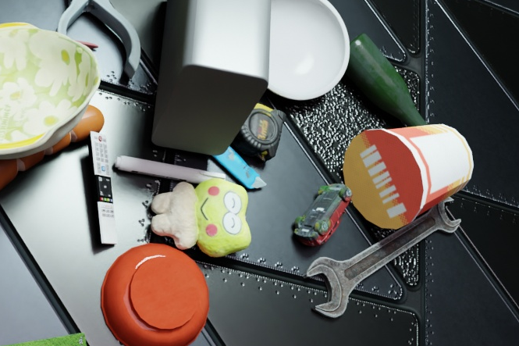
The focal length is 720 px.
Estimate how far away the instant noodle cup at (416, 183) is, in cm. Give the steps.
Edge pixels: (342, 171), (472, 171)
Real span ≈ 16.5 cm
Span in pixels = 472 − 342 = 130 px
Distance from the camera = focal length × real span / span in pixels = 720 × 16.5 / 130 = 91.4 cm
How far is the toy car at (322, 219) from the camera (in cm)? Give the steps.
Edge pixels: (345, 185), (301, 243)
Real span ≈ 8.9 cm
Span in pixels = √((345 − 301)² + (243 − 185)²) = 73 px
Distance from the camera = focal length × real span / span in pixels = 720 × 8.9 / 73 = 87.8 cm
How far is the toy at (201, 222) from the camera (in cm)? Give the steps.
Edge pixels: (150, 226), (249, 226)
Real span ≈ 11.2 cm
Span in pixels = 249 − 150 = 99 px
Distance from the camera = focal length × real span / span in pixels = 720 × 11.2 / 99 = 81.5 cm
